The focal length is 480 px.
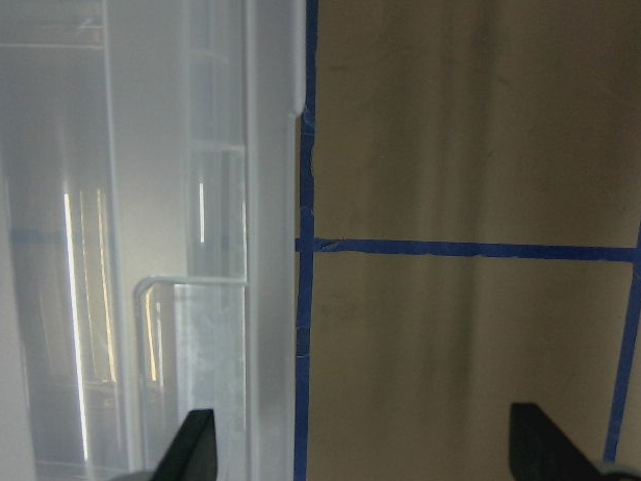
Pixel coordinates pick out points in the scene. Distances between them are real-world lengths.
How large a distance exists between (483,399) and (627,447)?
12.0 cm

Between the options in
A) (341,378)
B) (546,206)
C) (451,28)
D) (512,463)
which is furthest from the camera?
(341,378)

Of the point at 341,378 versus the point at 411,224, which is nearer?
the point at 411,224

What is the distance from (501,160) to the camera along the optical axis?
0.327 metres

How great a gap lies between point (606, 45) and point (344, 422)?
0.318 meters

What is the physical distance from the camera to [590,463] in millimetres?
111

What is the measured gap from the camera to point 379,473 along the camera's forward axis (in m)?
0.374

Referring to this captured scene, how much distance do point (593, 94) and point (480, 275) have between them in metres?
0.141

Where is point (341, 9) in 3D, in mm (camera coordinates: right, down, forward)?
(14, -148, 312)

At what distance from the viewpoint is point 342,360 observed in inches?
14.07

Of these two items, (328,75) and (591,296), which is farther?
(591,296)

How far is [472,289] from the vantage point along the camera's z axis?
1.131ft

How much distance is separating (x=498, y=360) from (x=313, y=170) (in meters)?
0.194

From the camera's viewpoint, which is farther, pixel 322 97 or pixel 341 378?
pixel 341 378

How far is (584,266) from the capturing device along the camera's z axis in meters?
0.340

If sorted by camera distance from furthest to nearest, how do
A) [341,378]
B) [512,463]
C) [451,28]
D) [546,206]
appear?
[341,378], [546,206], [451,28], [512,463]

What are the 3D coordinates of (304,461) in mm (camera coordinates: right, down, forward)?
(-12, 171, 374)

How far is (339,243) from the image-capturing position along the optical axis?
341 mm

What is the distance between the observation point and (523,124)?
32.3 cm

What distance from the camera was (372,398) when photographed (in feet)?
1.189

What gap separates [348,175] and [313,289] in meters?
0.085

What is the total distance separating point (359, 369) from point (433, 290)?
0.080m

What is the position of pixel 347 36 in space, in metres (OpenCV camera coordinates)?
(0.017, -0.132, 0.315)
